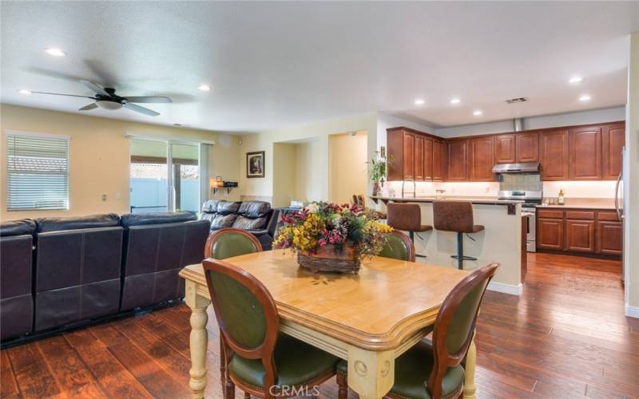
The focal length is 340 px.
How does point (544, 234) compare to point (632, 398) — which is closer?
point (632, 398)

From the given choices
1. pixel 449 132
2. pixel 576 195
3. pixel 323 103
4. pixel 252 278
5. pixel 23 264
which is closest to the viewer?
pixel 252 278

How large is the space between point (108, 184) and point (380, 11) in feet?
19.3

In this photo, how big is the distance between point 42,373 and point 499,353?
10.2ft

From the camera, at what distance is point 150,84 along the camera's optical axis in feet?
13.9

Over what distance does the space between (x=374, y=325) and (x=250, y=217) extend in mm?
4688

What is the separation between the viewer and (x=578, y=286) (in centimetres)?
407

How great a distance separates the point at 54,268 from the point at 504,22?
404 centimetres

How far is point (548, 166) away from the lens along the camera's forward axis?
20.4ft

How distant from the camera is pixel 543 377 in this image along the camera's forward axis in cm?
211

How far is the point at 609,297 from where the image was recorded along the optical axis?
143 inches

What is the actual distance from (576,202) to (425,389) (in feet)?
21.6

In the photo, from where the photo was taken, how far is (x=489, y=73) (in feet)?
12.6

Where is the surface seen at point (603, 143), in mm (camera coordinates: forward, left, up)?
(5664, -4781, 948)

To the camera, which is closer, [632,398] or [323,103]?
[632,398]

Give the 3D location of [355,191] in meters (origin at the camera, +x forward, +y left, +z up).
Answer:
(7.58, -0.82, 0.17)

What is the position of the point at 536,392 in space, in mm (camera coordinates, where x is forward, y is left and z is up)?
(1955, -1260, -1121)

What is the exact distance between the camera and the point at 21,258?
245cm

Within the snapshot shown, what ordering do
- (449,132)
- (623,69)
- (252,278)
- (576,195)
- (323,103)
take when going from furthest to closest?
1. (449,132)
2. (576,195)
3. (323,103)
4. (623,69)
5. (252,278)

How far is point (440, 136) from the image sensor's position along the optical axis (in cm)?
747

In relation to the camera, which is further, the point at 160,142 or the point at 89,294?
the point at 160,142

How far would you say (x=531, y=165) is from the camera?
6.24 meters

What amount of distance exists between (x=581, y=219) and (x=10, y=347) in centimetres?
745
